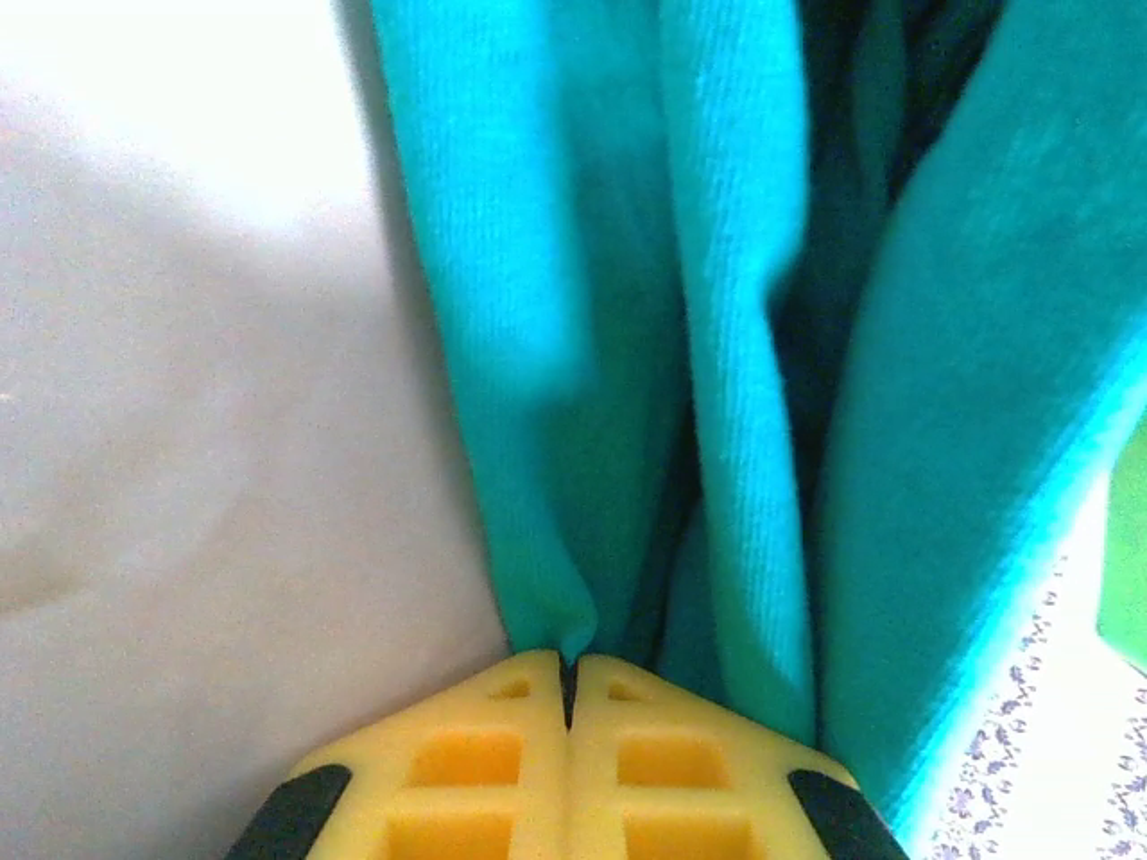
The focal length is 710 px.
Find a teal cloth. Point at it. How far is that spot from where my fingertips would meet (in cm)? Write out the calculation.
Where the fingertips would meet: at (567, 693), depth: about 9.4 cm
Teal cloth: at (694, 210), depth: about 6.2 cm
Forward = object depth - fingertip depth = 6.2 - 9.4 = -3.2 cm
Right of the fingertips: about 1.1 cm
Down from the fingertips: about -5.4 cm
Distance = sqrt(forward^2 + right^2 + down^2) = sqrt((-3.2)^2 + 1.1^2 + (-5.4)^2) = 6.4 cm
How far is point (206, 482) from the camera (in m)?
0.05
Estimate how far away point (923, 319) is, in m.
0.06
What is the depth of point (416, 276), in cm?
6.7
